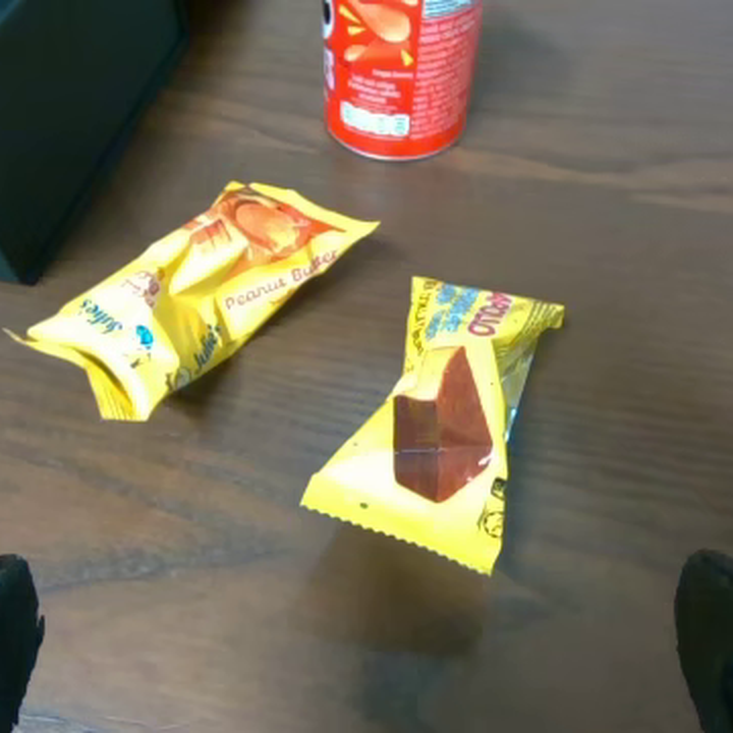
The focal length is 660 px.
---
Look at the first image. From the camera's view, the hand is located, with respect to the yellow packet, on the right.
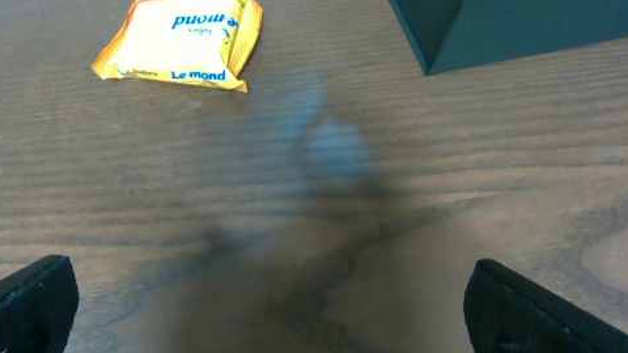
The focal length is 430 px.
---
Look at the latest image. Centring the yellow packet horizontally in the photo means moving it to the right.
